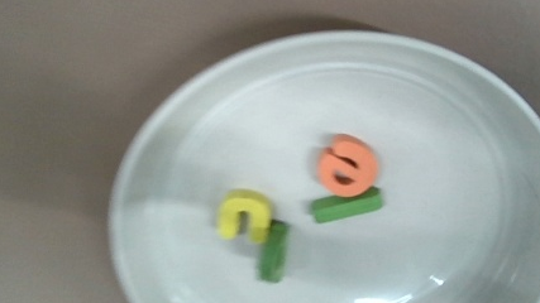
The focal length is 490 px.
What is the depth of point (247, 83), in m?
0.19
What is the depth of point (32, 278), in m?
0.25
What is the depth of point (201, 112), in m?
0.20
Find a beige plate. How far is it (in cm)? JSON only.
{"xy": [479, 142], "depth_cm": 21.2}
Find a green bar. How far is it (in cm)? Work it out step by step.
Pixel: (348, 205)
Edges: (310, 213), (382, 198)
Apparent span = √((382 - 310)² + (213 - 198)²) = 74 px
Actual span ≈ 3.4 cm
Depth = focal length · actual span / apparent span = 490 · 3.4 / 74 = 22.5 cm
